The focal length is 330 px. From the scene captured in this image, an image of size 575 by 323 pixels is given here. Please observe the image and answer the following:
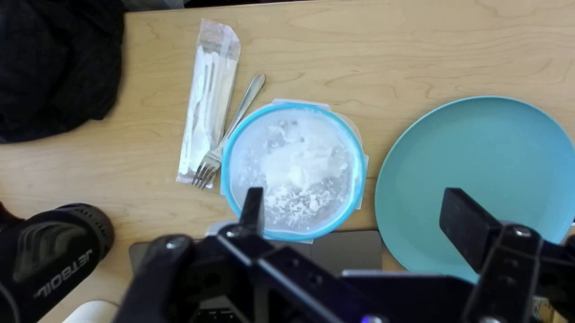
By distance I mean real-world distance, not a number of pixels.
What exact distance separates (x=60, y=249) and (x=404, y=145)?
428mm

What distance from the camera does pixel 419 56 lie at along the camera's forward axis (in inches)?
16.25

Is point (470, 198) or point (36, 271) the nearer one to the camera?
point (470, 198)

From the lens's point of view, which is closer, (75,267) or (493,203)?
(75,267)

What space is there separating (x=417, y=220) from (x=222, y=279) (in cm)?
39.1

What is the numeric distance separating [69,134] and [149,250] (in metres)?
0.435

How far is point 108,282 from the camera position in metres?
0.497

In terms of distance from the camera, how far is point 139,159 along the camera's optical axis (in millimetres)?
455

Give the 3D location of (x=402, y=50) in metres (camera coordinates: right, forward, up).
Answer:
(0.139, 0.411, 0.141)

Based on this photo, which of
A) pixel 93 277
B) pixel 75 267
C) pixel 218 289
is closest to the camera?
pixel 218 289

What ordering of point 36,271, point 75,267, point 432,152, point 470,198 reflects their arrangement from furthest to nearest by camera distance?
point 432,152 > point 75,267 > point 36,271 > point 470,198

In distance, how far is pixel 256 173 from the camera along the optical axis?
38.0 cm

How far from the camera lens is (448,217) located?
6.00 inches

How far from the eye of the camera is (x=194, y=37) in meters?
0.417

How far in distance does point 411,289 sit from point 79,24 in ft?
1.478

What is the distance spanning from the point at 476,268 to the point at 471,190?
0.358 metres

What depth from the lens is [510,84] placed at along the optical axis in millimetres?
417

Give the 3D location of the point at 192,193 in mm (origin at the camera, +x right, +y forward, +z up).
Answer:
(-138, 464, -43)

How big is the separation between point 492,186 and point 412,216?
11.4 cm

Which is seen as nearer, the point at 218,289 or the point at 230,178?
the point at 218,289

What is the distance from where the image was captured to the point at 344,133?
35.2cm

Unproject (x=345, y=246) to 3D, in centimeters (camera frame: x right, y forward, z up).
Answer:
(7.7, 46.3, -11.9)

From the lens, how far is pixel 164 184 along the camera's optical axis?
1.517 feet
